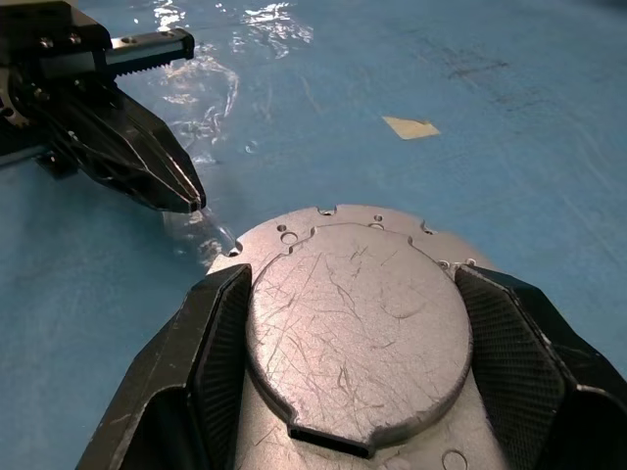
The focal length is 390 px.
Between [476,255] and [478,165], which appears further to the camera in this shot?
[478,165]

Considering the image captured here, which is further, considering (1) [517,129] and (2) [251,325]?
(1) [517,129]

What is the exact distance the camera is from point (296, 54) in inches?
12.78

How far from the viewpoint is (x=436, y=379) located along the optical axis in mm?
77

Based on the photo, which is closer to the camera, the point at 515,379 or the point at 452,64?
the point at 515,379

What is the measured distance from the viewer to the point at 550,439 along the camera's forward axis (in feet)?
0.21

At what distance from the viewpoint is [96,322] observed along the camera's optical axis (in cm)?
15.7

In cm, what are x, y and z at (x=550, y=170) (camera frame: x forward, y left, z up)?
(21.3, -13.4, 3.8)

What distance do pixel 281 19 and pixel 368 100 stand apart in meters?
0.18

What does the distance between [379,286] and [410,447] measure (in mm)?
35

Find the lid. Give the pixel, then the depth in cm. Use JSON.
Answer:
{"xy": [359, 323], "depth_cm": 8.6}

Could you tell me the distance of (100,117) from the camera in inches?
5.52

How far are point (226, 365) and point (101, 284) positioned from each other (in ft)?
0.40

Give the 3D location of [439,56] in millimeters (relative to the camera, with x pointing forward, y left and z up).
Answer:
(325, -110, 154)

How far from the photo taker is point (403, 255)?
0.10 m

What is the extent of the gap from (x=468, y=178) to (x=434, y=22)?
0.832 ft

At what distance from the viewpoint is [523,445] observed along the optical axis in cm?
6.8

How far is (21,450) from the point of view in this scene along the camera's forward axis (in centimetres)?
12.5
